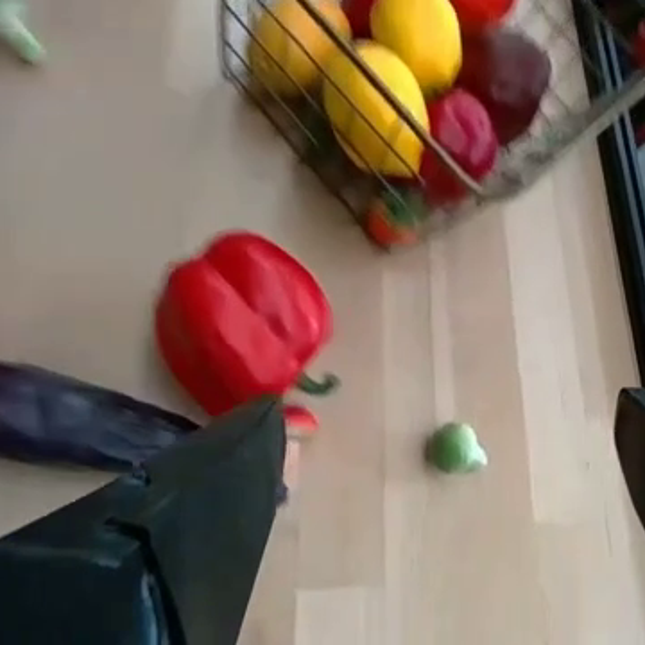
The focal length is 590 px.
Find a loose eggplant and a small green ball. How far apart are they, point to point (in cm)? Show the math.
Loose eggplant: at (43, 416), depth: about 24.1 cm
Small green ball: at (452, 447), depth: about 32.1 cm
Gap in the image plane: about 18.1 cm
Depth gap = 32.1 - 24.1 = 8.0 cm
Total distance = sqrt(gap in the image plane^2 + depth gap^2) = sqrt(18.1^2 + 8.0^2) = 19.8 cm
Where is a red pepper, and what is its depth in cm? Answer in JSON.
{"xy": [242, 323], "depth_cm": 25.4}
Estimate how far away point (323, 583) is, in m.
0.293
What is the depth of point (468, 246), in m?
0.400
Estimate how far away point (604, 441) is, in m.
0.382
